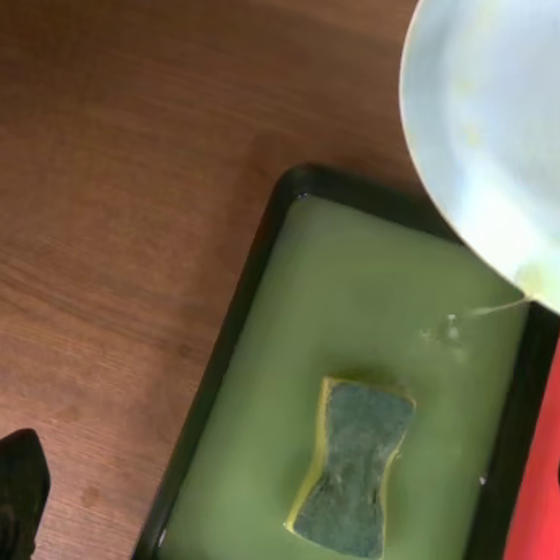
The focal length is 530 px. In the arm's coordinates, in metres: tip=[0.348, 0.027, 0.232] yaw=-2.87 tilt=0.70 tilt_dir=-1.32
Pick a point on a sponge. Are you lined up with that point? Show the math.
Sponge: pixel (336, 517)
Going straight down, the gripper lands at: (298, 419)
Offset right in the image: about 0.023 m
Offset up in the image: about -0.053 m
Image right, in the arm's axes = (cos(yaw), sin(yaw)) = (cos(-2.87), sin(-2.87)) = (-0.963, -0.268)
Image up, in the arm's axes = (-sin(yaw), cos(yaw)) = (0.268, -0.963)
Move = offset right * image right + offset up * image up = 0.023 * (-0.963, -0.268) + (-0.053) * (0.268, -0.963) = (-0.036, 0.045) m
Goal = tip + move = (0.348, 0.027) + (-0.036, 0.045) = (0.312, 0.072) m
Distance to move = sqrt((-0.036)^2 + 0.045^2) = 0.058 m
Lined up (within 0.02 m)? 0.058 >= 0.02, so no
